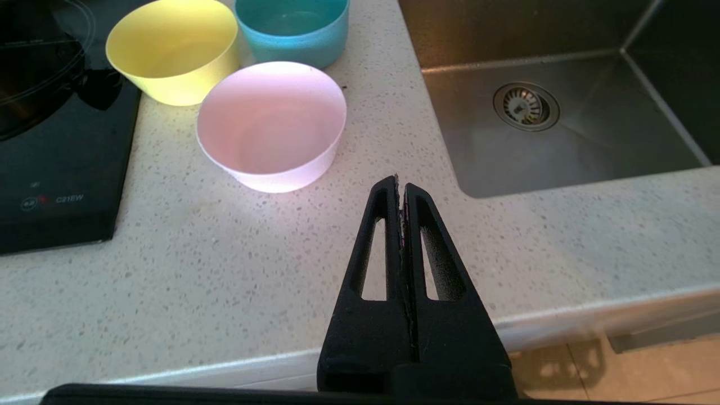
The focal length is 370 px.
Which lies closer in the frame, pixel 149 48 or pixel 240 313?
pixel 240 313

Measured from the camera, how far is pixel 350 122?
340 millimetres

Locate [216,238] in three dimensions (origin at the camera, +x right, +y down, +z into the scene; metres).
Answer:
(-0.115, 0.026, 0.291)

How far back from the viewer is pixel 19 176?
319 mm

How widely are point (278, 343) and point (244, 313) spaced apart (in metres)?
0.034

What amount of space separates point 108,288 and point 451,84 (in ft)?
1.920

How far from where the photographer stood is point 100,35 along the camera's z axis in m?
0.404

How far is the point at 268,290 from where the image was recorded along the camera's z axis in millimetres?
270

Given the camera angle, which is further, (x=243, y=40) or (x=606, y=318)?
(x=243, y=40)

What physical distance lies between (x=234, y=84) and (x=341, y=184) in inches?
5.09

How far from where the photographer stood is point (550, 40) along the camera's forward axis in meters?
0.665

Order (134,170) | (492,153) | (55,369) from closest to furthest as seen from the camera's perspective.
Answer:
(55,369) → (134,170) → (492,153)

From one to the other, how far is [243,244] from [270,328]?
0.070 m

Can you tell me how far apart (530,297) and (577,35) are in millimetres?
612

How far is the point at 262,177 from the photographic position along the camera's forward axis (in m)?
0.264

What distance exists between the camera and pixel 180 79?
0.322m

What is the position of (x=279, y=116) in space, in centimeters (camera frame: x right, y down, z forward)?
(-7.4, -8.1, 33.1)

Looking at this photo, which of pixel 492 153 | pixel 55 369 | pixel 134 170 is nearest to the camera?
pixel 55 369

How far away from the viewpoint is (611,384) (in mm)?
1010

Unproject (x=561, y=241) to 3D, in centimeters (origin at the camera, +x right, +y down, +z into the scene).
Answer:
(15.5, 2.7, 28.5)

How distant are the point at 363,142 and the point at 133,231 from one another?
20.5cm

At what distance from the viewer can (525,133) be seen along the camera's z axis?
0.590 metres

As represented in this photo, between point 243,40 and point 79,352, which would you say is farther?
point 243,40
